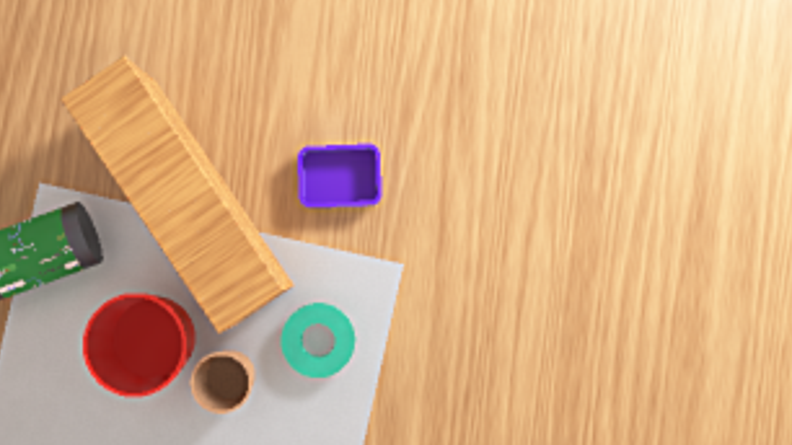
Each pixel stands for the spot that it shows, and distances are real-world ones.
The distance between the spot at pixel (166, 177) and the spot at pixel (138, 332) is 20.5cm.
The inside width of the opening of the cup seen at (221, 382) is 4.9cm.
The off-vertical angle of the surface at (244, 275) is 90 degrees.
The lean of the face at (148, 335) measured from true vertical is 90 degrees.
